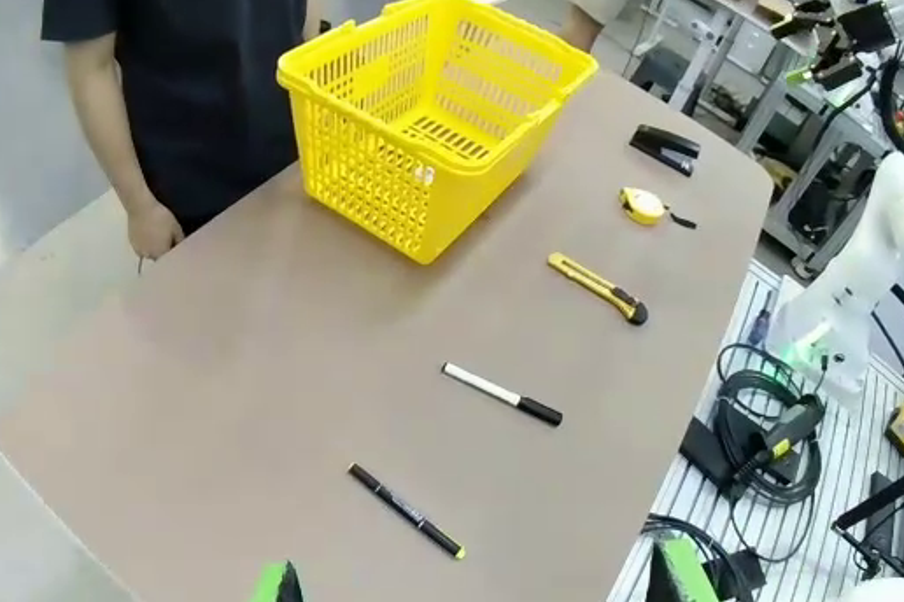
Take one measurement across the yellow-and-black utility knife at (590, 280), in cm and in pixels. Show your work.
Real size ≈ 14.4 cm
Edge pixels: (553, 254), (646, 320)
Apparent size = √((646 − 553)² + (320 − 254)²) = 114 px
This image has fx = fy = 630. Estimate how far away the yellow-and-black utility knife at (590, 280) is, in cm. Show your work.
Depth = focal length × real size / apparent size = 630 × 14.4 / 114 = 79.6 cm
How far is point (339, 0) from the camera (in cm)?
270.1
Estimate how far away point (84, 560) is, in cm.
124.4
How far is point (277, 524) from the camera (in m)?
0.54
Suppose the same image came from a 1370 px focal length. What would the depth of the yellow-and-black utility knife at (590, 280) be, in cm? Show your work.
Depth = focal length × real size / apparent size = 1370 × 14.4 / 114 = 173.1 cm
